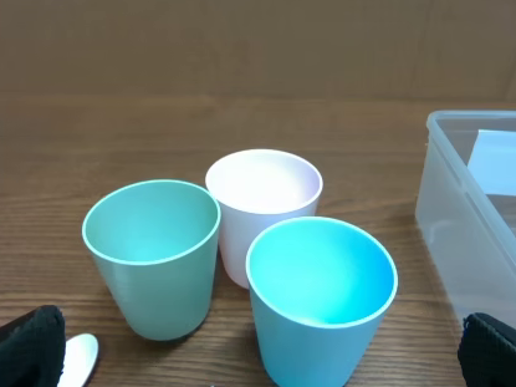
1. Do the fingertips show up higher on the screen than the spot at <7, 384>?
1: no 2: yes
2
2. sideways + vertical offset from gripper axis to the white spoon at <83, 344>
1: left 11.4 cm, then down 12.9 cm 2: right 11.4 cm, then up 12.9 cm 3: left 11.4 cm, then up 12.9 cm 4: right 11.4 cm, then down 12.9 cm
1
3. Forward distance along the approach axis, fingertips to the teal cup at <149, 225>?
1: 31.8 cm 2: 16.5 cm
2
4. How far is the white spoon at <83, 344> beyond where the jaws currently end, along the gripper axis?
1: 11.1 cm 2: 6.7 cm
1
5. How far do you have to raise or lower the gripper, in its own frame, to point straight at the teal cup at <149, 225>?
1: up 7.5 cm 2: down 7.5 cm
2
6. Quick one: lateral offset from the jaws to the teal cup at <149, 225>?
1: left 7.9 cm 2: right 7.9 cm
1
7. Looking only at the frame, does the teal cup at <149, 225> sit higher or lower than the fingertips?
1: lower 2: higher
2
